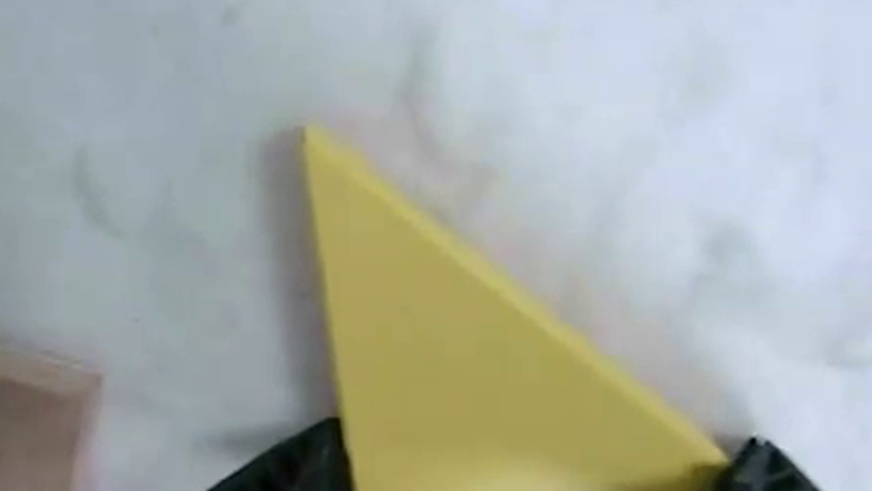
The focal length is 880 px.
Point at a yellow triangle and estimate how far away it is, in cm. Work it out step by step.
Pixel: (520, 470)
Edges: (350, 456), (670, 410)
Span in the image = sqrt((670 - 350)**2 + (456 - 410)**2) = 323 px
Actual span ~ 4.2 cm
Distance = focal length * actual span / span in the image = 880 * 4.2 / 323 = 11.4 cm
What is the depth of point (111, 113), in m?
0.106
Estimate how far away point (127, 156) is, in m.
0.107
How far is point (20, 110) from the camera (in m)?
0.106
